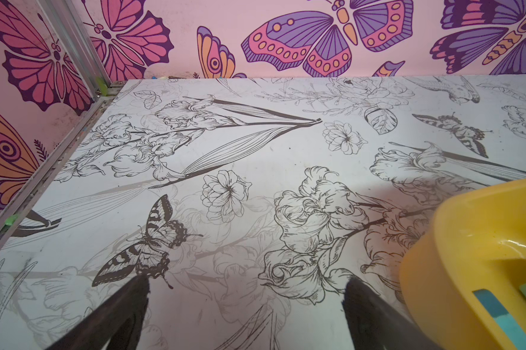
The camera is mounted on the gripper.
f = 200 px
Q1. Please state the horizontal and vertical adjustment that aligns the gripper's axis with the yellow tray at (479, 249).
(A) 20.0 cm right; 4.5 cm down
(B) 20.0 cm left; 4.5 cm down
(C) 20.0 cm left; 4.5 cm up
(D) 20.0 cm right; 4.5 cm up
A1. (A) 20.0 cm right; 4.5 cm down

